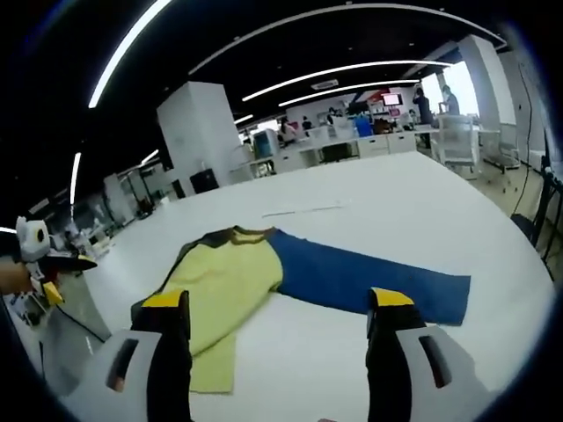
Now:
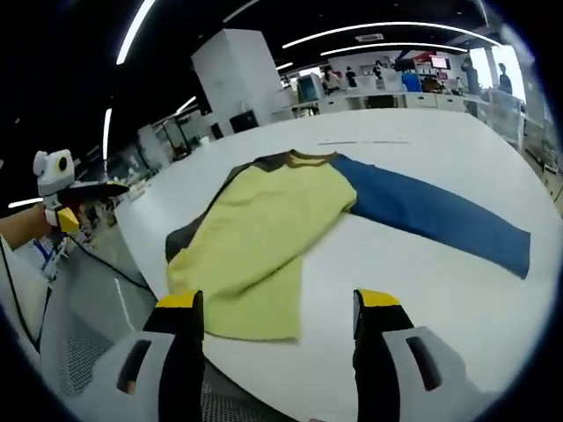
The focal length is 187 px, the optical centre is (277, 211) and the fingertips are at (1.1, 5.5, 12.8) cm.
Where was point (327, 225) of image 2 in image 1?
[257, 303]
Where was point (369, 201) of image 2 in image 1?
[294, 280]
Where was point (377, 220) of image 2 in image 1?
[300, 297]
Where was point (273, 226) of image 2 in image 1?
[214, 304]
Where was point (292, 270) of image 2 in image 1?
[227, 343]
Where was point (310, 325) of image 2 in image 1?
[242, 381]
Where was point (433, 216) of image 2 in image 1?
[355, 287]
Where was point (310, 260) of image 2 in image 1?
[243, 335]
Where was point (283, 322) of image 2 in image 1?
[220, 381]
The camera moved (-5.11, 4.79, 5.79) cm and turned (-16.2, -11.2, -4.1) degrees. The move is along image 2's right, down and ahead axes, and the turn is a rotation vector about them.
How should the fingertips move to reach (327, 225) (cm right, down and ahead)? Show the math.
Same point in image 1: (257, 303)
Lens distortion: too large to triangulate
Depth by eye: about 24.0 cm
Right of the camera: about 6.6 cm
Down from the camera: about 1.9 cm
From the fingertips = (right, down, depth) - fingertips = (6.6, 1.9, 24.0) - (1.1, 5.5, 12.8) = (5.5, -3.6, 11.2) cm
Between the fingers? no
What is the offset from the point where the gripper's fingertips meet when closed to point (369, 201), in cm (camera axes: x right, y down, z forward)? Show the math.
Same point in image 1: (294, 280)
Lens distortion: too large to triangulate
Depth by eye: about 25.2 cm
Right of the camera: about 13.7 cm
Down from the camera: about -1.4 cm
From the fingertips = (right, down, depth) - fingertips = (13.7, -1.4, 25.2) - (1.1, 5.5, 12.8) = (12.6, -6.9, 12.4) cm
Between the fingers? no
